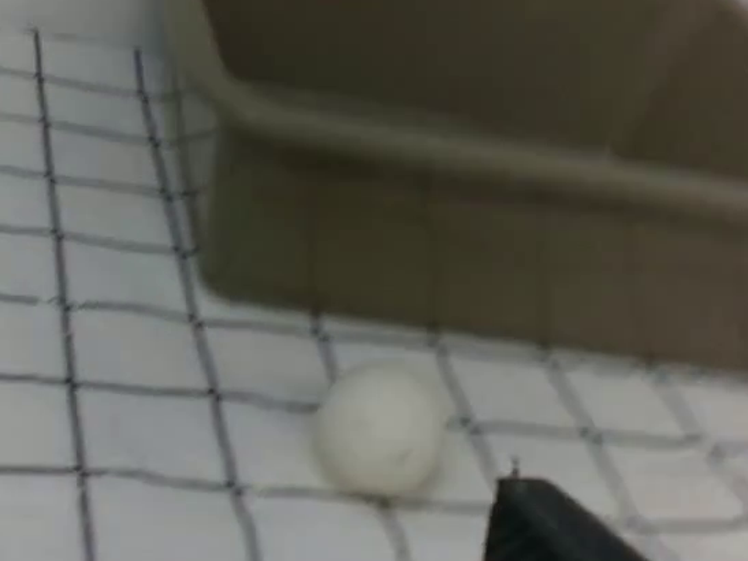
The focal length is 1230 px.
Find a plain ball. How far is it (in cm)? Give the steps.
Position in the image: (383, 413)
Edges: (364, 494), (393, 364)
Apparent span = √((393 − 364)² + (494 − 364)²) = 133 px
Physical span ≈ 4.1 cm
Distance from the camera = focal length × physical span / apparent span = 1230 × 4.1 / 133 = 37.9 cm
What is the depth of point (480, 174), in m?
0.39
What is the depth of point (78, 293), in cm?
43.0
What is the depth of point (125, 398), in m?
0.39
